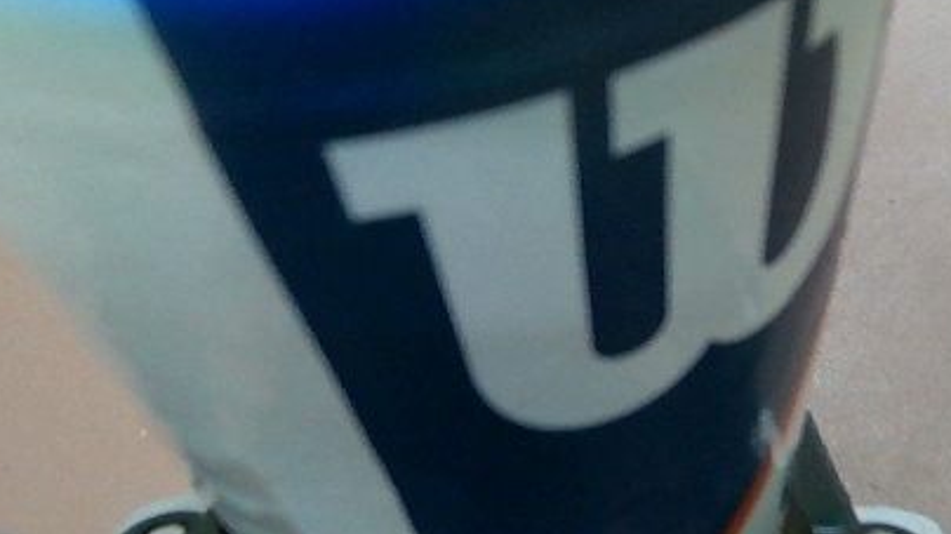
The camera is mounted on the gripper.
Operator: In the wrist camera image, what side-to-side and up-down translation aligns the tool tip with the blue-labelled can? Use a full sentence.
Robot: To face the blue-labelled can head-on, the hand should translate 0.1 in to the left and 3.0 in up.
